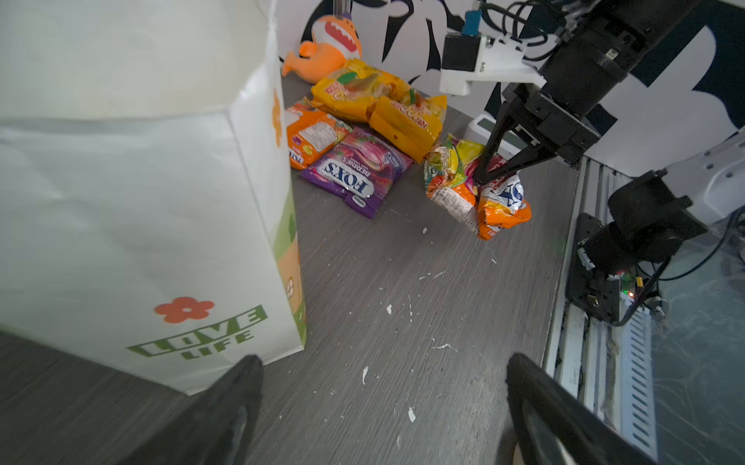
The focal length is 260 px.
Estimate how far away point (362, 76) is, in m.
0.57
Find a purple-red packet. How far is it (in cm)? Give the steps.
Position in the image: (358, 171)
Opposite edges: (330, 150), (390, 189)
Apparent size = sqrt((390 - 330)^2 + (189 - 150)^2) = 72 px
Actual size: about 12.0 cm
Depth = focal length * actual size / apparent size = 260 * 12.0 / 72 = 43.3 cm
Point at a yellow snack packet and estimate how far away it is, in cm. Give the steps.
Position in the image: (409, 120)
Opposite edges: (381, 96), (439, 134)
Apparent size = sqrt((439 - 381)^2 + (134 - 96)^2) = 69 px
Actual size: about 12.8 cm
Depth = focal length * actual size / apparent size = 260 * 12.8 / 69 = 48.2 cm
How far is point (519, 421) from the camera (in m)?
0.09
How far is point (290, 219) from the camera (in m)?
0.16
